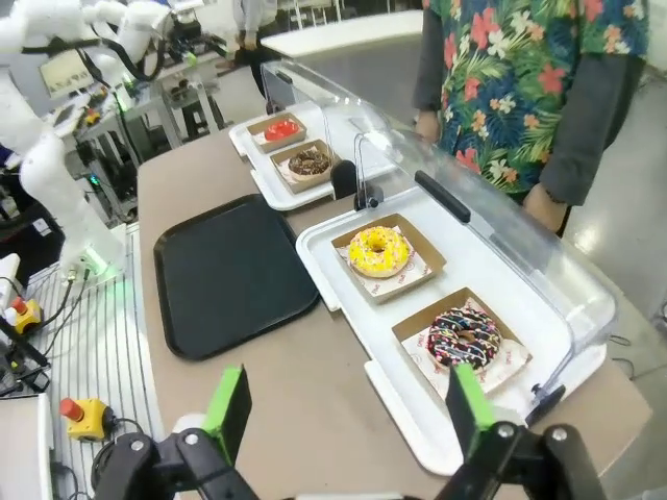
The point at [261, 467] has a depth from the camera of 15.7 in.
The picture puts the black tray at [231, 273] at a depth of 25.0 in.
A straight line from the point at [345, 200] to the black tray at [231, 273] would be 10.2 in long.
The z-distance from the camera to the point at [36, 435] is 20.7 in.
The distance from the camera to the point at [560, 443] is 3.1 in.
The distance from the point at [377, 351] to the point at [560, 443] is 16.2 in.
